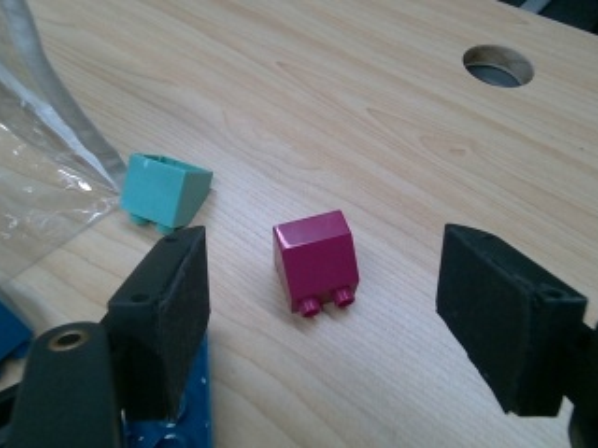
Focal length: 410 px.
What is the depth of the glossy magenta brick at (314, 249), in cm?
18.6
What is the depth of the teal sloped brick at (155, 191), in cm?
19.7
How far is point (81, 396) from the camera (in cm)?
5.4
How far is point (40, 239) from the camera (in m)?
0.206
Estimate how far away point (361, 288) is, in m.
0.194
